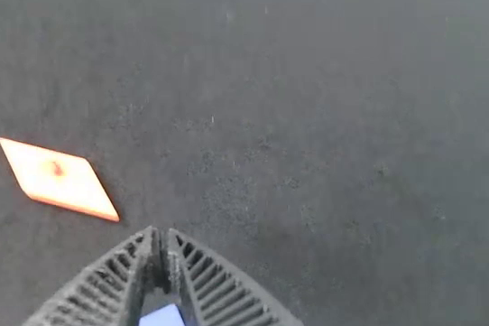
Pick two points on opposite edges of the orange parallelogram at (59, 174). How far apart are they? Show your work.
Actual size ≈ 2.7 cm
Edges: (52, 204), (65, 154)
Apparent size = √((65 - 52)² + (204 - 154)²) = 52 px
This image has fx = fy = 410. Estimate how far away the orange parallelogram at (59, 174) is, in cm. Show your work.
Distance = focal length × actual size / apparent size = 410 × 2.7 / 52 = 21.3 cm
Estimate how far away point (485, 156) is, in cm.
23.8
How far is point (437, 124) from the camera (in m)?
0.246
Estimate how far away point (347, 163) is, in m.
0.231
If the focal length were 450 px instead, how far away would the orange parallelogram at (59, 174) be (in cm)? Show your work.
Distance = focal length × actual size / apparent size = 450 × 2.7 / 52 = 23.4 cm
